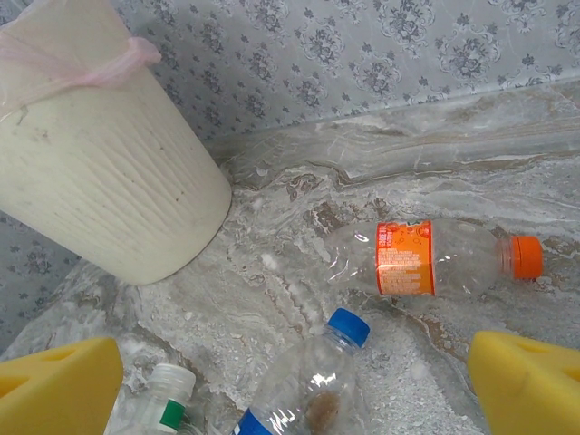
### Find the true width of the orange-label bottle. Report lengths in meters.
Looks like 0.042m.

### Tell me: the marble table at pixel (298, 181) or the blue cap, which is nearer the camera?
The blue cap.

### Farther one, the orange-label bottle or the bin?
Farther: the bin

